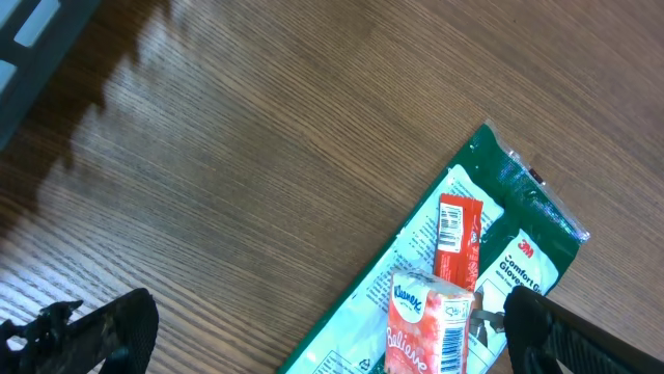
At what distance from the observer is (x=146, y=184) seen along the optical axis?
8.41 inches

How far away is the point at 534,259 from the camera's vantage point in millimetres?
260

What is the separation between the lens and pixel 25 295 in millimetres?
202

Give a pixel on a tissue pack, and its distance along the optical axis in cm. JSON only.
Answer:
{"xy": [427, 324], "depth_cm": 19.1}

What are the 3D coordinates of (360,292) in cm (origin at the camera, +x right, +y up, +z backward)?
(1.9, -7.2, -23.1)

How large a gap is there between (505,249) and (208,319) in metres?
0.219

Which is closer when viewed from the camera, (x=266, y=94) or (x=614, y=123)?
(x=266, y=94)

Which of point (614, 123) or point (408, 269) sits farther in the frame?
point (614, 123)

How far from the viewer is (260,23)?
0.226m

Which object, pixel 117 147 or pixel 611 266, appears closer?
pixel 117 147

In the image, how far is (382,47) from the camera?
0.802 ft

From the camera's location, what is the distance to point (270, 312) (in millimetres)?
231

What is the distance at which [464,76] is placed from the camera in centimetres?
25.8

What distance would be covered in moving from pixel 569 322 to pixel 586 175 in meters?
0.272

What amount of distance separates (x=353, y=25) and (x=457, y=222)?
0.516 ft

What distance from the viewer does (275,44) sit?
228 millimetres

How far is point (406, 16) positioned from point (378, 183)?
12.6 centimetres

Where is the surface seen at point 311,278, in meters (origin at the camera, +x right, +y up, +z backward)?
(-0.015, -0.064, -0.236)
